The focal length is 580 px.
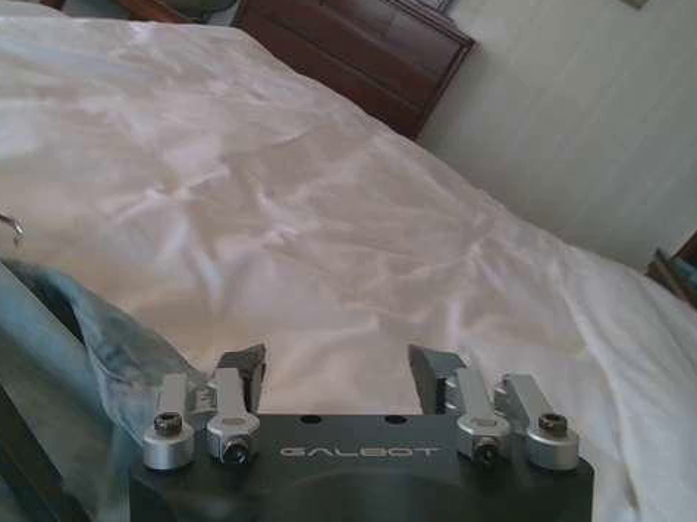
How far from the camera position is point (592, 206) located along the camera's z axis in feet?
10.78

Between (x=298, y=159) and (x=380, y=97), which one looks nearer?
(x=298, y=159)

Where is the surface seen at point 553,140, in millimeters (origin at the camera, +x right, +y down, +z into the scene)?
(1132, -674, 3212)

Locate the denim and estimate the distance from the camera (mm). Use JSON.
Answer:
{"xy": [71, 330], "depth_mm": 396}

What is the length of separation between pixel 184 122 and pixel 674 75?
2.97 meters

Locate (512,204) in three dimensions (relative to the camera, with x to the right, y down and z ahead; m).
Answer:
(0.946, -0.332, 3.373)

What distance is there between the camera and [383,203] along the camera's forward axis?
3.310 ft

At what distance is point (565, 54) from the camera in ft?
9.99

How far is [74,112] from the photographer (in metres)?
0.68

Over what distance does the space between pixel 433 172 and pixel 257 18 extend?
1971 mm

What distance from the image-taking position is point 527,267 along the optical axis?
3.870ft

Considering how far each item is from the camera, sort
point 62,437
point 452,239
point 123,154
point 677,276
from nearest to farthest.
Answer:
point 62,437 → point 123,154 → point 452,239 → point 677,276

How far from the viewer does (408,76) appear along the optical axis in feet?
9.24

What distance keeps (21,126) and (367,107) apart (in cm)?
245.0

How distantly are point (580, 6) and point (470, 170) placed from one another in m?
1.01

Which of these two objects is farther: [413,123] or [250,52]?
[413,123]

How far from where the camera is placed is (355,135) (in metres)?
1.25

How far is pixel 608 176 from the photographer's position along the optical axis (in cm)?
321.2
